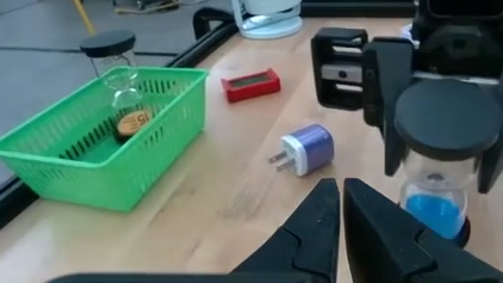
Input: I'd like to know the width of the green basket.
A. 4.6 centimeters B. 8.4 centimeters C. 15.6 centimeters D. 29.0 centimeters
Output: C. 15.6 centimeters
Input: depth check: the green basket vs the purple charger plug, which is farther
A. the green basket B. the purple charger plug
Output: A. the green basket
